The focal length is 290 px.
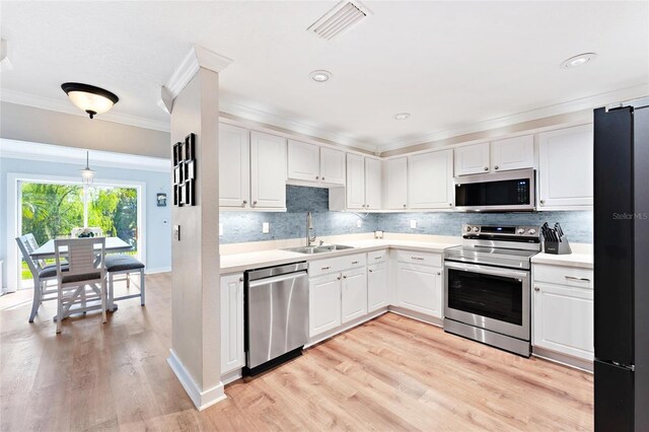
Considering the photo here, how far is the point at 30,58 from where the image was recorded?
2.00 metres

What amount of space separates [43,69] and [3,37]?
1.38 ft

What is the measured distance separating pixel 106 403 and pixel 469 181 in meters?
3.87

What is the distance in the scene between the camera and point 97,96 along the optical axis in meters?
2.39

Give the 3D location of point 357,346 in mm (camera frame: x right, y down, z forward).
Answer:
(329, 1302, 2879)

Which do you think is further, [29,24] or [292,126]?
[292,126]

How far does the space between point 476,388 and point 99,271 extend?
14.3ft

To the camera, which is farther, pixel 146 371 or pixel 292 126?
pixel 292 126

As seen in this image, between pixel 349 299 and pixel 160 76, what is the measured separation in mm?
2736

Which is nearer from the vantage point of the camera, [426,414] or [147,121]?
[426,414]

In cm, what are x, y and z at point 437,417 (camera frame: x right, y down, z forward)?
(73, 131, 187)

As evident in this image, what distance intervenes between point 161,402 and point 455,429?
1978 millimetres

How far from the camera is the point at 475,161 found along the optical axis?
3.31 metres

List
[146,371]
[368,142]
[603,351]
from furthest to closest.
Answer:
[368,142]
[146,371]
[603,351]

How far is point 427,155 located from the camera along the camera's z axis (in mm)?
3721

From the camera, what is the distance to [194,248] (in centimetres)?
209

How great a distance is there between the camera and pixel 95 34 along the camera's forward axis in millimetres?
1756

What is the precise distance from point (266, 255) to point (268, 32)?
1.85 meters

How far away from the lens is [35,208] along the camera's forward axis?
17.0 ft

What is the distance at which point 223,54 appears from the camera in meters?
1.99

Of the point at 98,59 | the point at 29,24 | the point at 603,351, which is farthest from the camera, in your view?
the point at 98,59

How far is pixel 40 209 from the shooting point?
5.21 meters

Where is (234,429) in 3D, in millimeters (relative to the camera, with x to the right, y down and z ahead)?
(-554, 1318, 1778)
